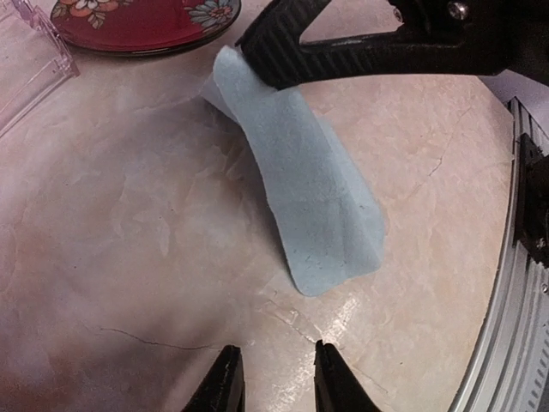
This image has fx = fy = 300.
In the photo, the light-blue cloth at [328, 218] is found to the right of the gripper.
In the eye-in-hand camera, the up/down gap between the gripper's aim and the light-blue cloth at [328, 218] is 2.3 centimeters up.
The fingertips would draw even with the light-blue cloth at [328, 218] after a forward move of 5.6 centimeters.
